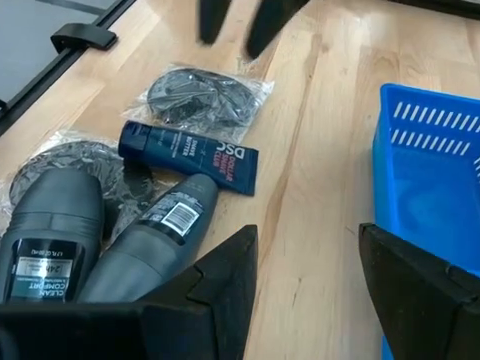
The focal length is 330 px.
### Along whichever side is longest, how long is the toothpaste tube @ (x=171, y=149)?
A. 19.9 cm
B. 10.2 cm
B. 10.2 cm

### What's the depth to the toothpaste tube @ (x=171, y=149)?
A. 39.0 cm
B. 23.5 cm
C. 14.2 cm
B. 23.5 cm

